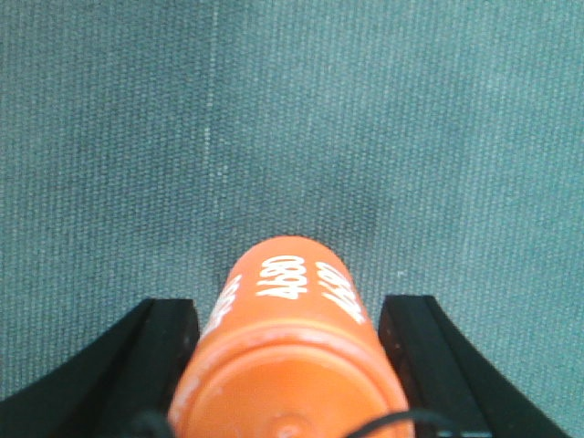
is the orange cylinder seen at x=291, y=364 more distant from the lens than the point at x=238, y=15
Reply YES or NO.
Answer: NO
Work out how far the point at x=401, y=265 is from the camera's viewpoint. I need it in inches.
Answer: 6.1in
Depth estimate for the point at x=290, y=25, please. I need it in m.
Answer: 0.149m
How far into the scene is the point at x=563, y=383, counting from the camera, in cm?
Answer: 15.7cm
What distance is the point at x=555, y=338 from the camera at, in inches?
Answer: 6.1in
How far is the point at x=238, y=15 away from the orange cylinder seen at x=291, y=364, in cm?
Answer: 11.5cm
